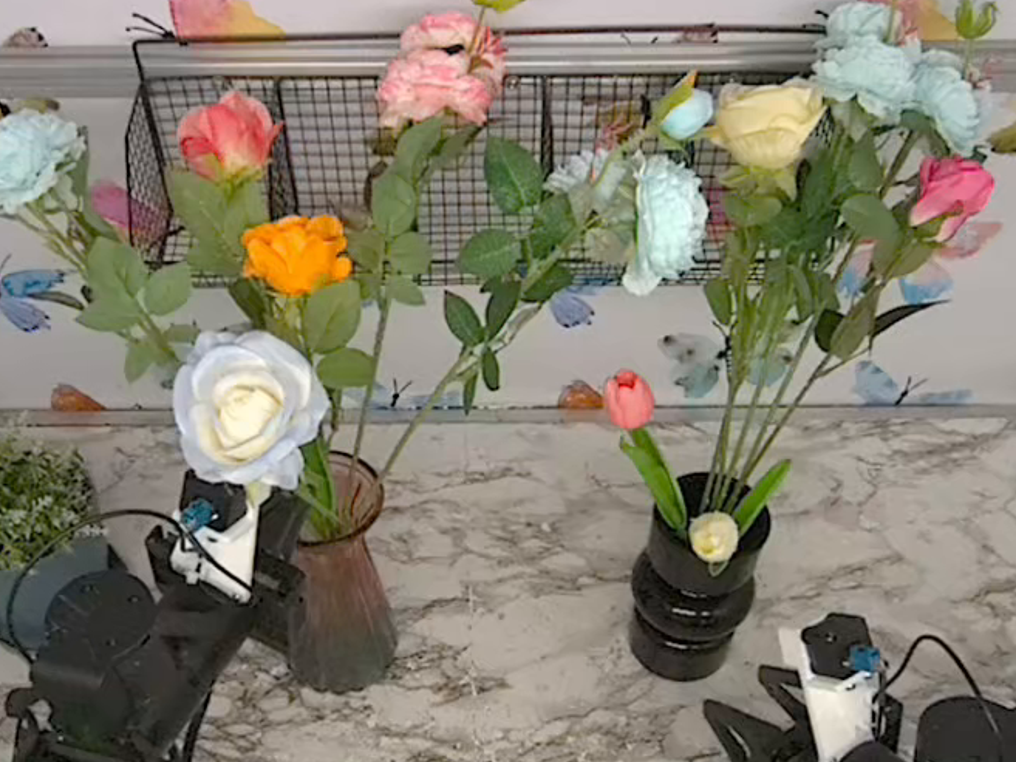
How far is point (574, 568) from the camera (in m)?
1.112
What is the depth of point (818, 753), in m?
0.709
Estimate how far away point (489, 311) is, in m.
0.771
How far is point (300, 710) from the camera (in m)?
1.012
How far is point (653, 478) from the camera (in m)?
0.896
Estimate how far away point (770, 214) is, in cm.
81.0
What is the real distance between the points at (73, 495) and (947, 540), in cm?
81.7
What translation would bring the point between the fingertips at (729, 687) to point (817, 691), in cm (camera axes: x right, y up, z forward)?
2.8, 1.2, -10.9
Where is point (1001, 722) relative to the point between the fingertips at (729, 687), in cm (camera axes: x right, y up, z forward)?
10.4, 0.6, -18.1
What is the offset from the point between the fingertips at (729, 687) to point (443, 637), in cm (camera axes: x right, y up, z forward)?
-20.1, 1.0, 25.2
